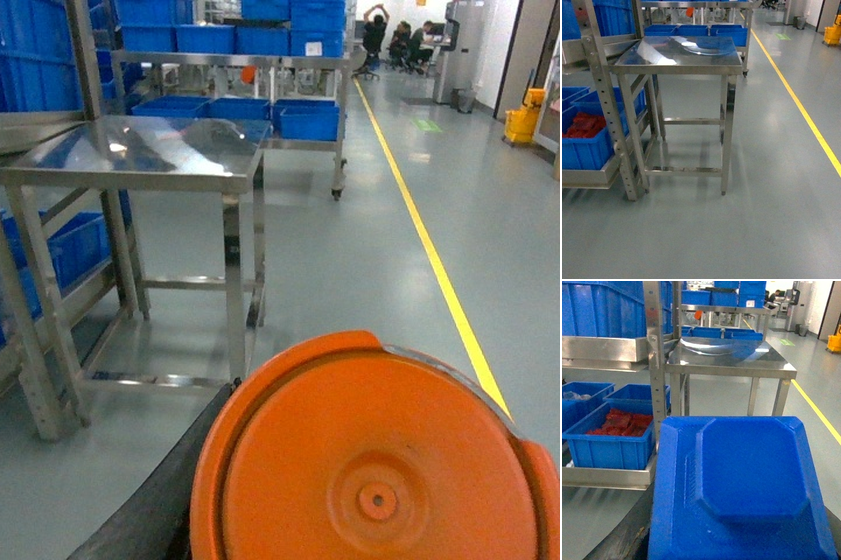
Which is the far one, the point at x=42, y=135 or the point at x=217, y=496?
the point at x=42, y=135
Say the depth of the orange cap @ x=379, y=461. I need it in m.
0.068 m
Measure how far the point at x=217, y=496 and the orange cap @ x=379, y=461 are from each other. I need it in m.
0.024 m
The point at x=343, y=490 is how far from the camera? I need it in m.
0.068 m
